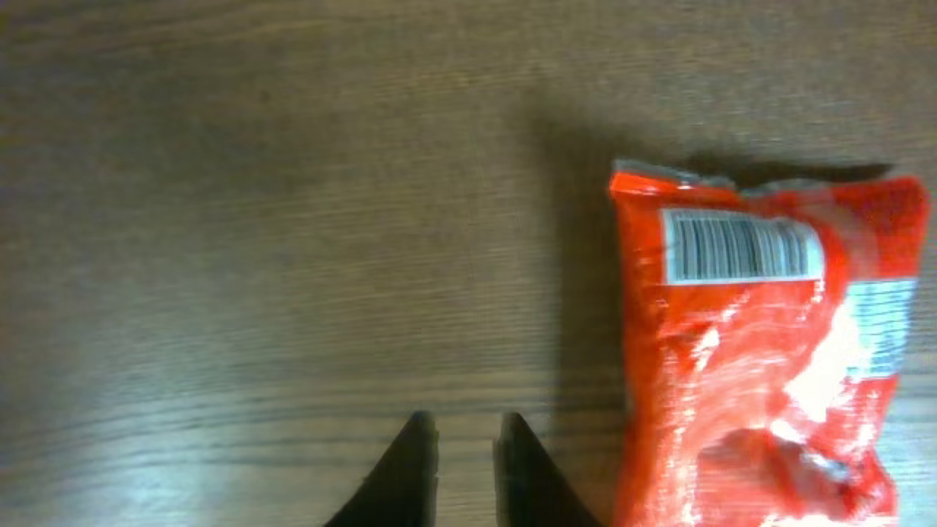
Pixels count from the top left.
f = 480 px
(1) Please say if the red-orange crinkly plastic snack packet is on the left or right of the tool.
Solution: Right
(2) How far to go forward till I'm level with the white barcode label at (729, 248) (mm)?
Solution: 41 millimetres
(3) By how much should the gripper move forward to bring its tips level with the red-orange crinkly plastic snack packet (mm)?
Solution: 39 millimetres
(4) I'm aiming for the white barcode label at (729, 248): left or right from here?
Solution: Right
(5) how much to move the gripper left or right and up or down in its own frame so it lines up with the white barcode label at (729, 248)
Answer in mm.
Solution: 69 millimetres to the right, then 24 millimetres up
